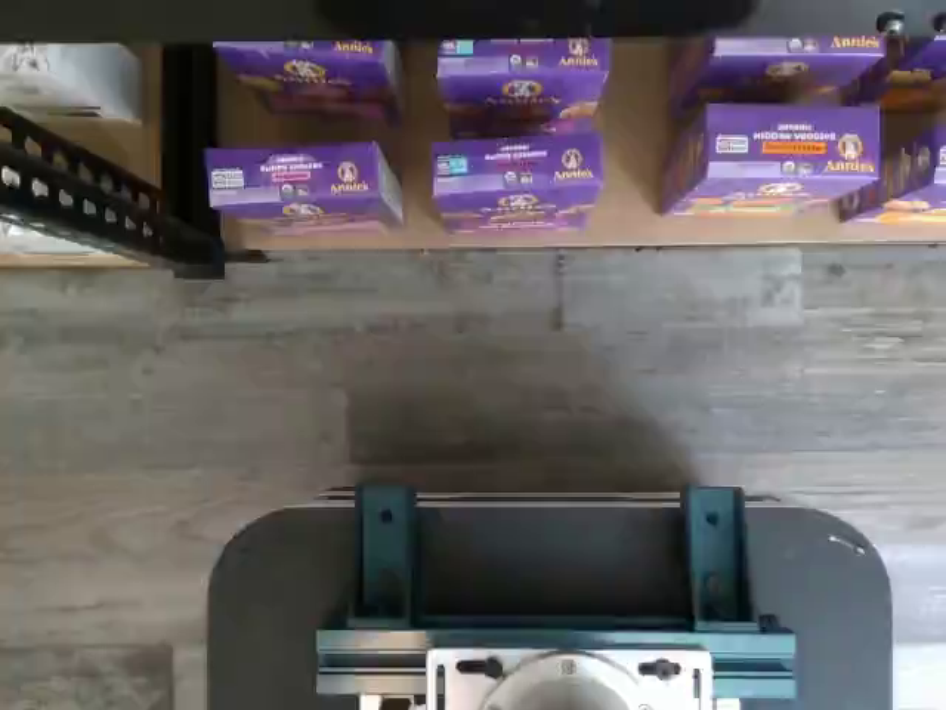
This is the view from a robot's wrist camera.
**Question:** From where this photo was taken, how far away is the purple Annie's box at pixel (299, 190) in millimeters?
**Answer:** about 727 mm

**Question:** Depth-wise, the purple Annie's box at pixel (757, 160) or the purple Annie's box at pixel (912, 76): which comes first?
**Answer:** the purple Annie's box at pixel (757, 160)

